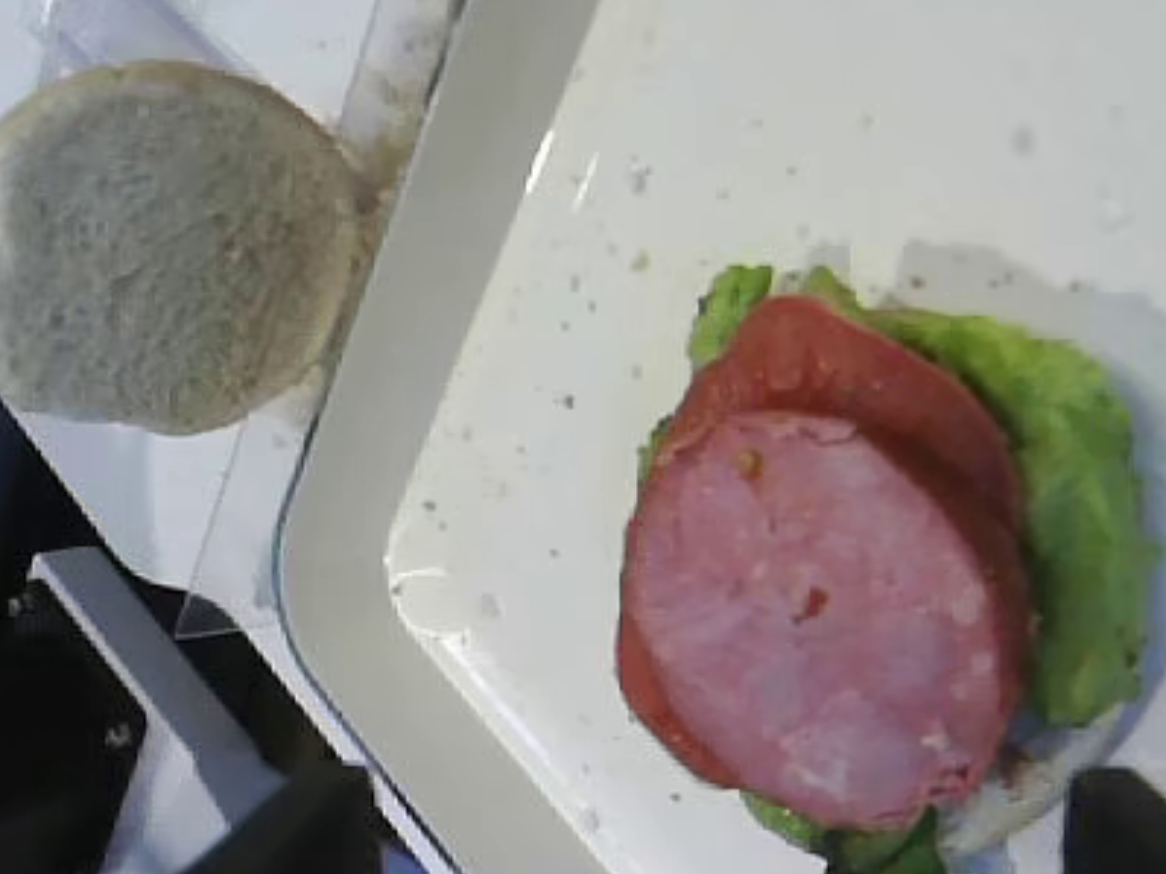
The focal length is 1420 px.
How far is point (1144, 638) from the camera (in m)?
0.21
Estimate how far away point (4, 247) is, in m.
0.28
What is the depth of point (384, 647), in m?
0.34
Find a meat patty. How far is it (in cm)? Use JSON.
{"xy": [822, 627], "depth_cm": 20.6}
